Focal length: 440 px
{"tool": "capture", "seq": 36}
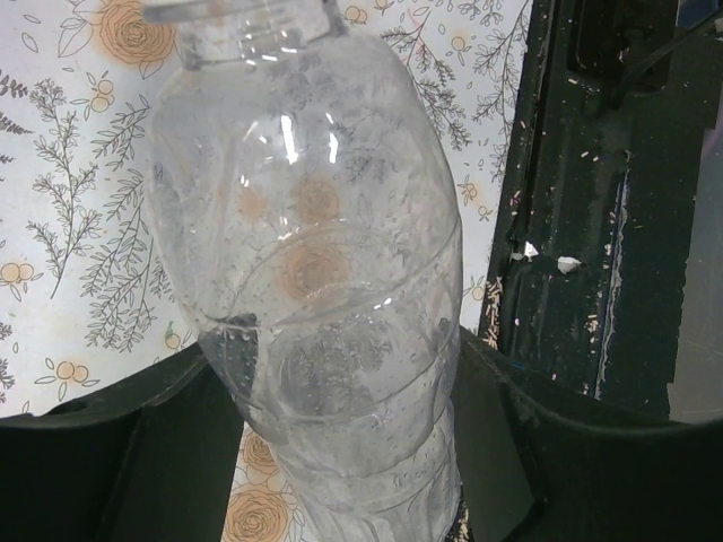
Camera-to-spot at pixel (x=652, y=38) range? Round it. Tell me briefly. 30 cm from the camera.
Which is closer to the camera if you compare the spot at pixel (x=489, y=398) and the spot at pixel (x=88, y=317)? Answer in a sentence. That would be the spot at pixel (x=489, y=398).
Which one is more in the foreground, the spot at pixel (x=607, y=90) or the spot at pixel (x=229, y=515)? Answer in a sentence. The spot at pixel (x=229, y=515) is nearer the lens.
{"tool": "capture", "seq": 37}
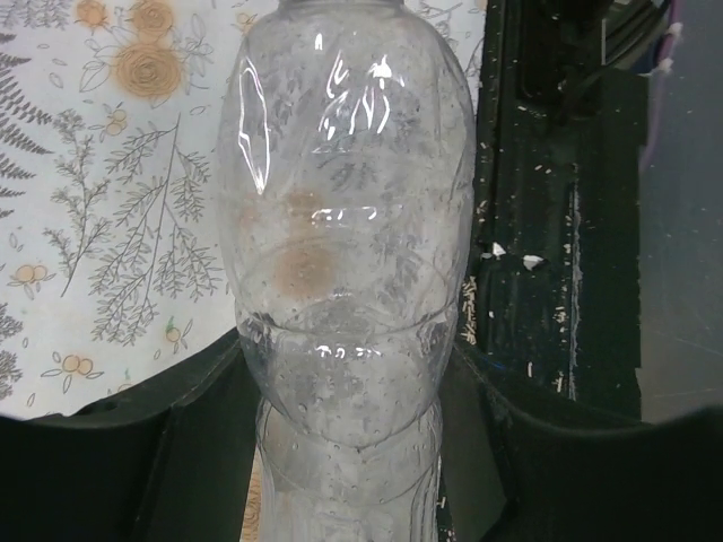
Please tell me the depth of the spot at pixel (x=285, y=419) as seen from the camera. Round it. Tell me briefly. 10 cm or so.
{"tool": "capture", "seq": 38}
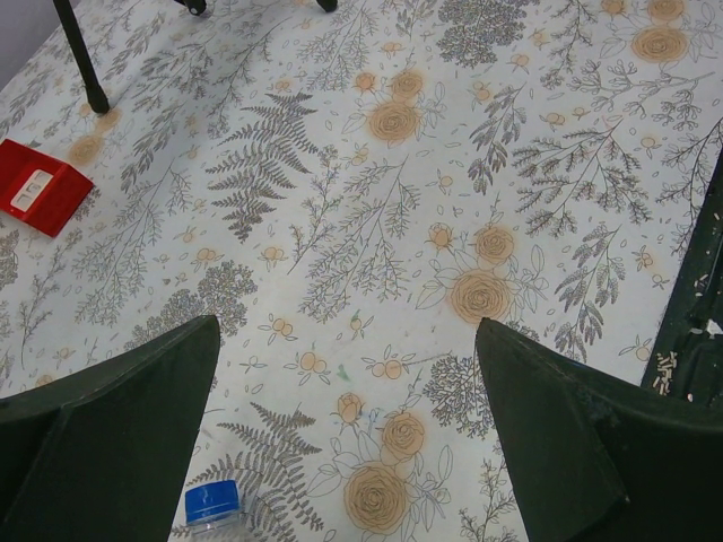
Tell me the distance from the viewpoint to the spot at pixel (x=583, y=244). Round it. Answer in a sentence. It's roughly 30 cm from the lens.
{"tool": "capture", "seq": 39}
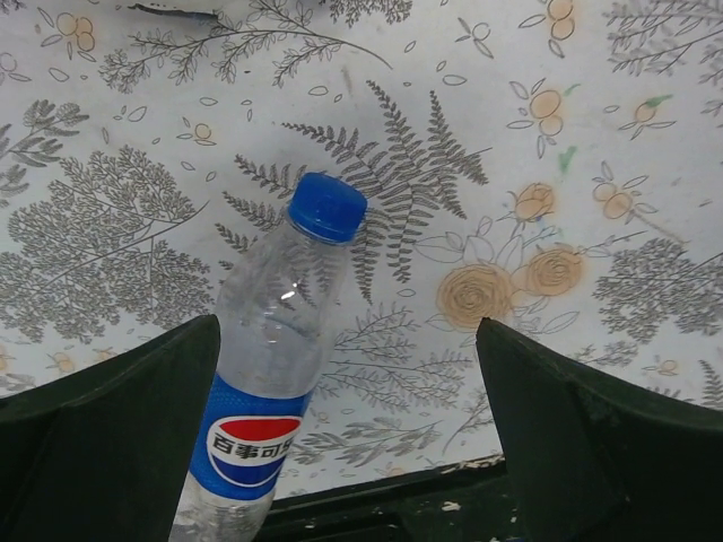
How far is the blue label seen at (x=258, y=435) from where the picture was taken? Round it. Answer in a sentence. It's 21 cm away.
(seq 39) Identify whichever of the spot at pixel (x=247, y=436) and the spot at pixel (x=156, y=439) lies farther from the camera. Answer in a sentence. The spot at pixel (x=247, y=436) is the more distant one.
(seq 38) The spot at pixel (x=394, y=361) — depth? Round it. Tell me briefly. Roughly 30 cm from the viewpoint.
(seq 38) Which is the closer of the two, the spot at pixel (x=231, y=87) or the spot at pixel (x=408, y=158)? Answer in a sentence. The nearer one is the spot at pixel (x=408, y=158).
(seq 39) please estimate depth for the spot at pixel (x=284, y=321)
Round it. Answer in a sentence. The spot at pixel (x=284, y=321) sits about 20 cm away.
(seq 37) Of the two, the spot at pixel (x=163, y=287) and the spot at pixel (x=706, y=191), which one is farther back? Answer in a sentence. The farther one is the spot at pixel (x=706, y=191).
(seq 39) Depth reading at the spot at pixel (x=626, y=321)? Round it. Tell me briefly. 23 cm or so.
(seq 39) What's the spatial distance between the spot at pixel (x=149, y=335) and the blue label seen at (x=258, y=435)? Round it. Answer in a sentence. They're about 10 cm apart.
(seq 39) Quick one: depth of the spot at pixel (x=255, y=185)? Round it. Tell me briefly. Estimated at 22 cm.
